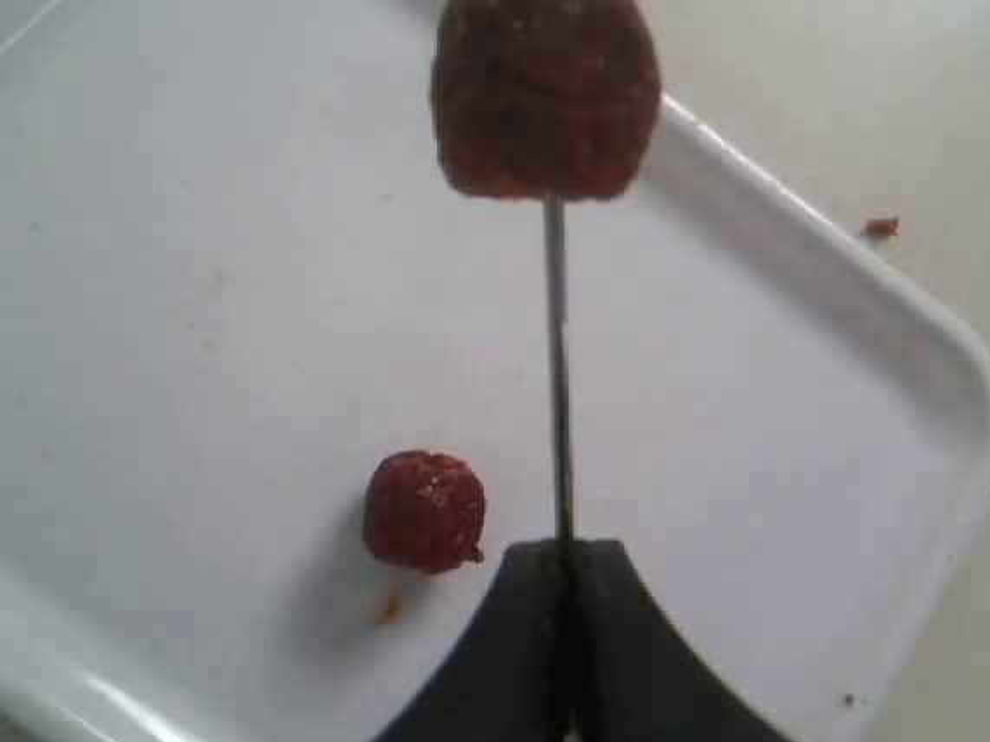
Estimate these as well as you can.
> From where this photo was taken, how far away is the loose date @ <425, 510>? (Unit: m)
It's 0.174m away.
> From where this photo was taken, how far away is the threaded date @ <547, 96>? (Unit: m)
It's 0.093m away.
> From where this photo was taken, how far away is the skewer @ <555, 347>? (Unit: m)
It's 0.208m away.
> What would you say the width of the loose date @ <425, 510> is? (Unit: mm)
That'd be about 25mm.
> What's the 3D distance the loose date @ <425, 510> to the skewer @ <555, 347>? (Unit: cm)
5.5cm or so.
